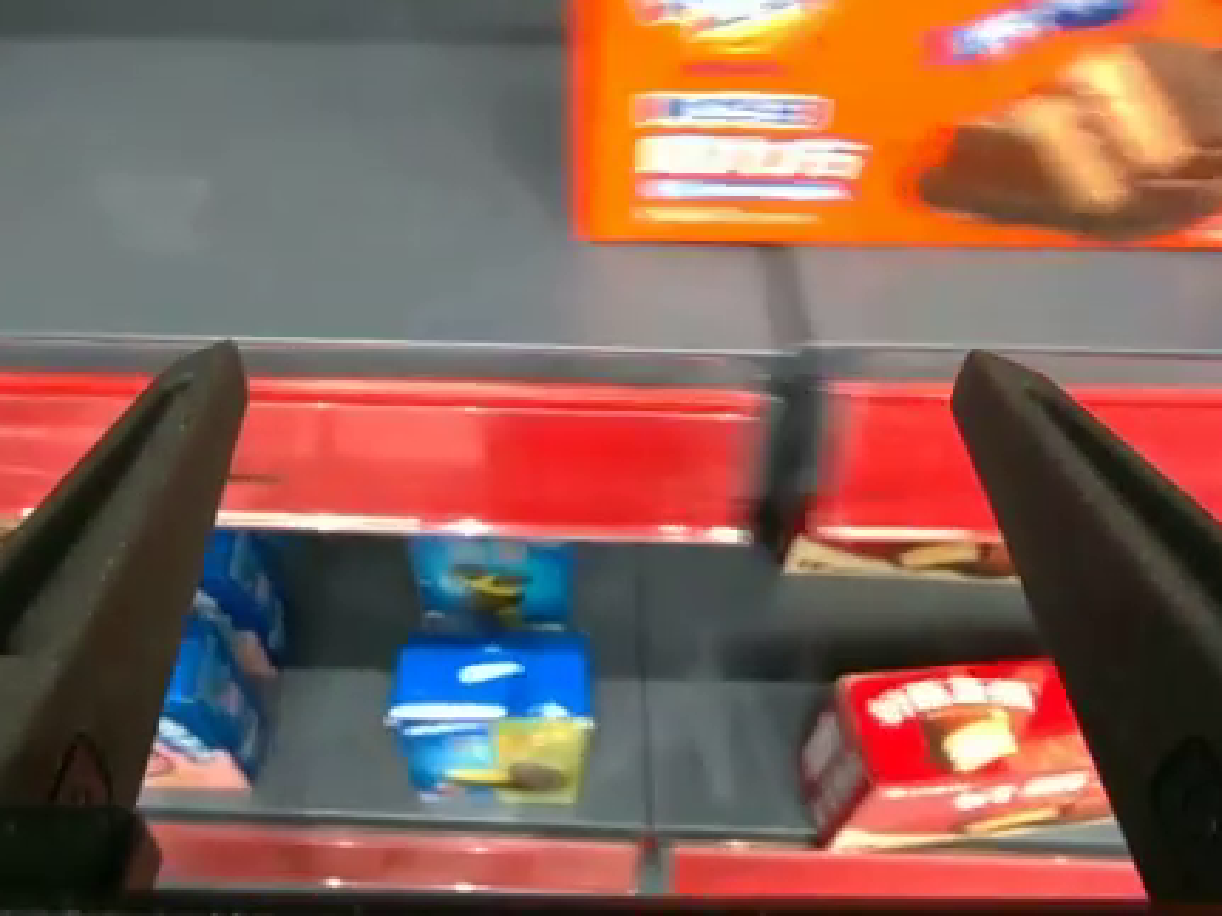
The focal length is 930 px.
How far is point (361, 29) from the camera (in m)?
0.31
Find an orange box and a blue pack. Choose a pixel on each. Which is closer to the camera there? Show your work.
Orange box: pixel (925, 69), depth ≈ 20.2 cm
Blue pack: pixel (491, 716), depth ≈ 47.0 cm
Depths: 20.2 < 47.0
Closer: orange box
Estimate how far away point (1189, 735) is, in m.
0.08
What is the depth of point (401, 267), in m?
0.24
